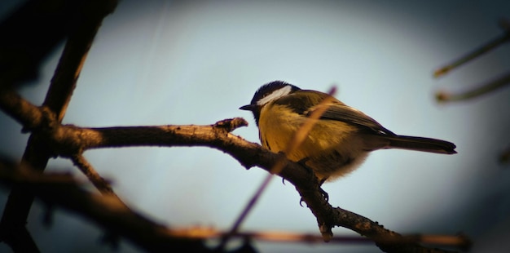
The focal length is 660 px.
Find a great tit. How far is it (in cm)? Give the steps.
Position in the image: (327, 133)
Opposite edges: (239, 108), (455, 153)
Apparent size = √((455 - 239)² + (153 - 108)²) = 221 px
Physical size ≈ 13.0 cm
Depth = focal length · physical size / apparent size = 660 · 13.0 / 221 = 38.8 cm
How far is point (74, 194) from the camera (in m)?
0.180
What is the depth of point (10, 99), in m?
0.216
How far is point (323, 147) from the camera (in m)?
0.371
